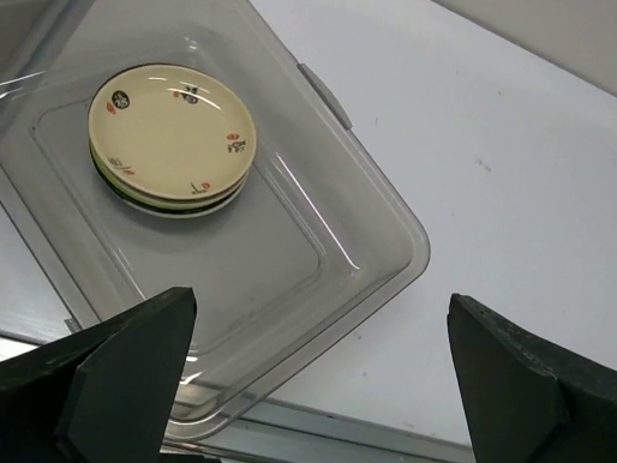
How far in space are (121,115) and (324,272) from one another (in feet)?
0.829

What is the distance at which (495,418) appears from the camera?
100 mm

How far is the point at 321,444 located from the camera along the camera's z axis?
0.441m

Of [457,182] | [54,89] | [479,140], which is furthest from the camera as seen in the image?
[479,140]

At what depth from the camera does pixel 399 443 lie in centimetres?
46.4

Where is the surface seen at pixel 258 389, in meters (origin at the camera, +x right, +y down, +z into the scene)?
(-0.038, 0.120, 0.356)

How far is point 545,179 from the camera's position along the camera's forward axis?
2.302 feet

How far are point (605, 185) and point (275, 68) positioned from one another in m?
0.583

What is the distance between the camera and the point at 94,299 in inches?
16.87

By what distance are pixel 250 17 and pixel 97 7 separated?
0.154 m

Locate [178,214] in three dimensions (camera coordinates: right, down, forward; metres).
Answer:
(-0.123, -0.016, 0.456)

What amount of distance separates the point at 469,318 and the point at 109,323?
0.089 m

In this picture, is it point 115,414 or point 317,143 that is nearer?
point 115,414

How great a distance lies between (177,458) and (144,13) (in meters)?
0.483

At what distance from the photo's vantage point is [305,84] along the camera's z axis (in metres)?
0.500

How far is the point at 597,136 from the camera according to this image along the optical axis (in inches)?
31.46

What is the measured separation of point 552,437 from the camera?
7.3 cm

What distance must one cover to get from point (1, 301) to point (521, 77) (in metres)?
0.801

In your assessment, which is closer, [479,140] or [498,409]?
[498,409]

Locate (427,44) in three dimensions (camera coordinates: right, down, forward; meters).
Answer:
(0.189, -0.295, 0.741)

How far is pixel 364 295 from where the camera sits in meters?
0.432

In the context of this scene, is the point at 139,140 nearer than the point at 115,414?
No

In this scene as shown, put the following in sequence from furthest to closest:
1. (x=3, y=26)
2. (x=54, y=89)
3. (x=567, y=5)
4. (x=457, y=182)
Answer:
(x=567, y=5)
(x=457, y=182)
(x=54, y=89)
(x=3, y=26)
